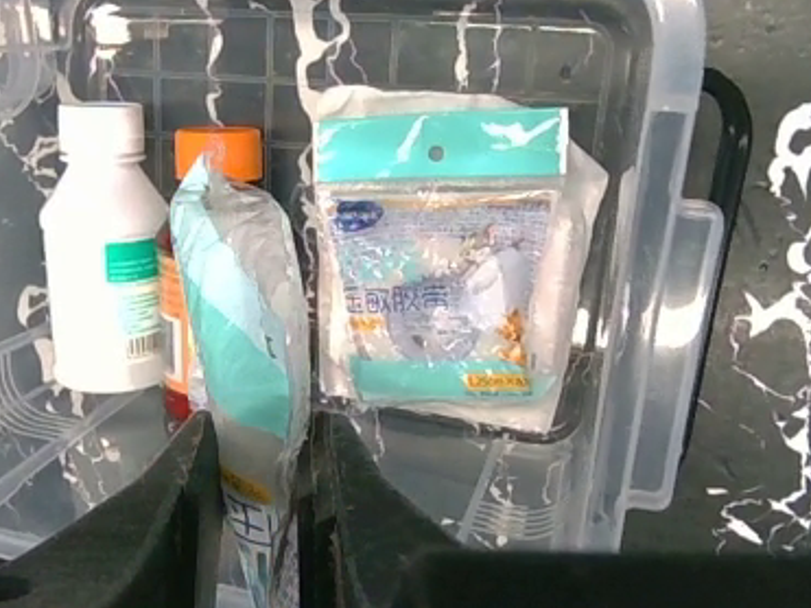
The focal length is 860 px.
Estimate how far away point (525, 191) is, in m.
0.259
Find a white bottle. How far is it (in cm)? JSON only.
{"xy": [103, 213], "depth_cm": 29.0}
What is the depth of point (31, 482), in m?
0.269
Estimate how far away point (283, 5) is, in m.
0.290
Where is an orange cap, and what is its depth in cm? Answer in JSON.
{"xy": [234, 147], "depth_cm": 27.6}
